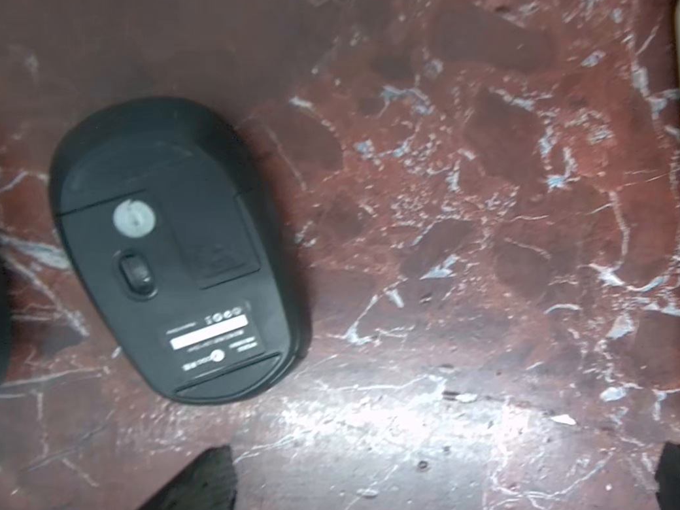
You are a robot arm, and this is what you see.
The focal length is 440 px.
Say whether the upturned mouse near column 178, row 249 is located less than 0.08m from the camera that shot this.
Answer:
No
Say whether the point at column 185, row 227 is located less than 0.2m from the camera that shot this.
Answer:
Yes
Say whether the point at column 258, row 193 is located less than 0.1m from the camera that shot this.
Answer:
No
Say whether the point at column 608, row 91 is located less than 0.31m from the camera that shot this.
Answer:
Yes
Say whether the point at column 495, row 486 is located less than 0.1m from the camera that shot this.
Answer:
No
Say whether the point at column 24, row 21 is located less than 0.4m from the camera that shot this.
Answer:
Yes
